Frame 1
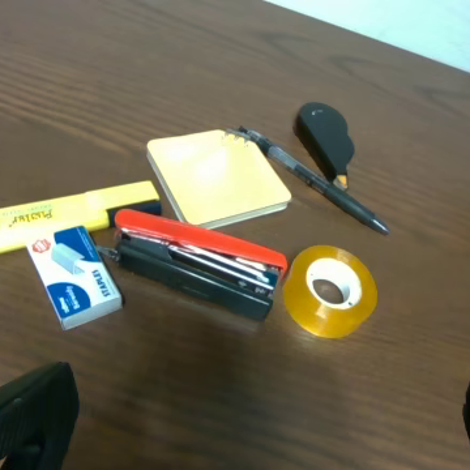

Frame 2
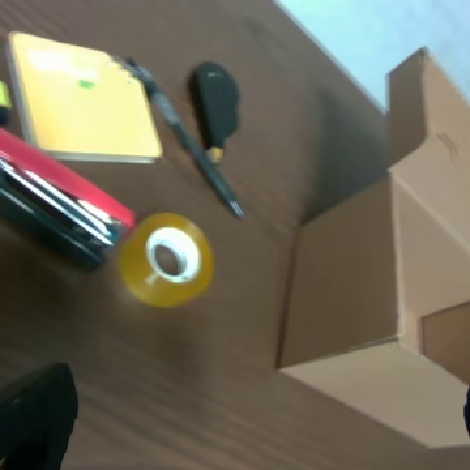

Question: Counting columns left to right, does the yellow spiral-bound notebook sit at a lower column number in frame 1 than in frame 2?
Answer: no

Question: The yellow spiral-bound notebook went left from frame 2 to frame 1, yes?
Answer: no

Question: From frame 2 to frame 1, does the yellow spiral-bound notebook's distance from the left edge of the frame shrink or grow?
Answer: grow

